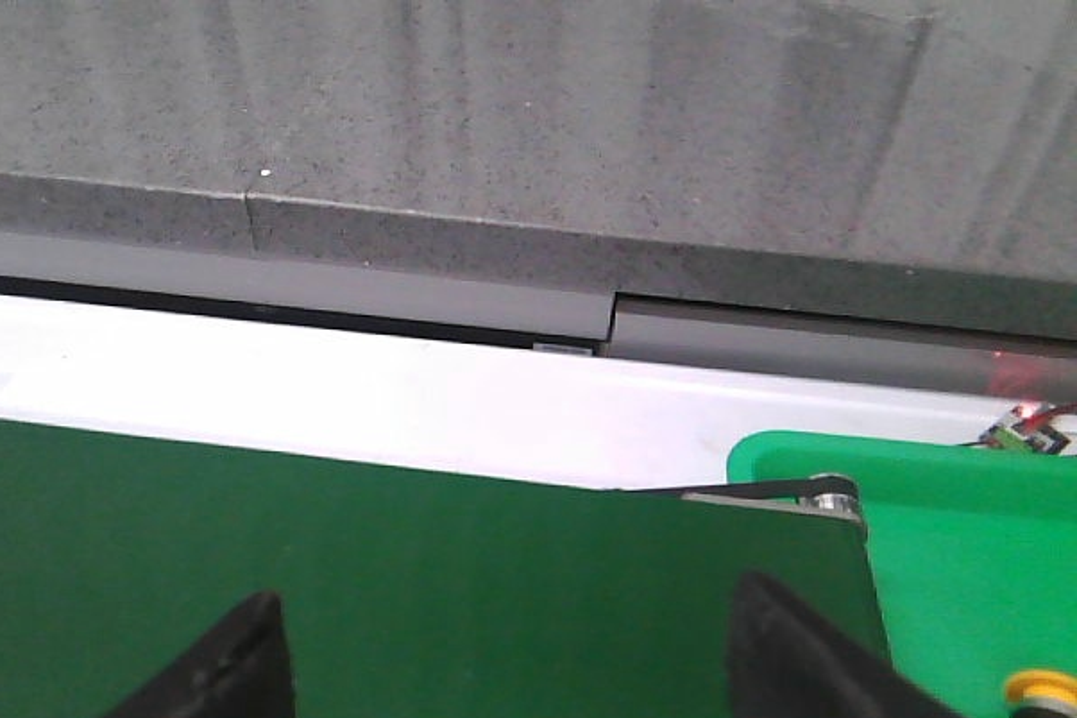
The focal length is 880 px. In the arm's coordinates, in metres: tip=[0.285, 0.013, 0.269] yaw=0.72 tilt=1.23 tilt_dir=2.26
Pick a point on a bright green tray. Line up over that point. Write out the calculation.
Bright green tray: pixel (934, 539)
Where the gripper would land: below the image
Offset right in the image ≈ 0.236 m
Offset up in the image ≈ 0.244 m
Image right, in the arm's axes = (cos(yaw), sin(yaw)) = (cos(0.72), sin(0.72)) = (0.752, 0.659)
Image up, in the arm's axes = (-sin(yaw), cos(yaw)) = (-0.659, 0.752)
Move = offset right × image right + offset up × image up = 0.236 × (0.752, 0.659) + 0.244 × (-0.659, 0.752) = (0.017, 0.339) m
Target = tip + move = (0.285, 0.013) + (0.017, 0.339) = (0.302, 0.352) m
Distance to move = √(0.017² + 0.339²) = 0.339 m
Lined up before moving (within 0.02 m)? 0.339 ≥ 0.02, so no
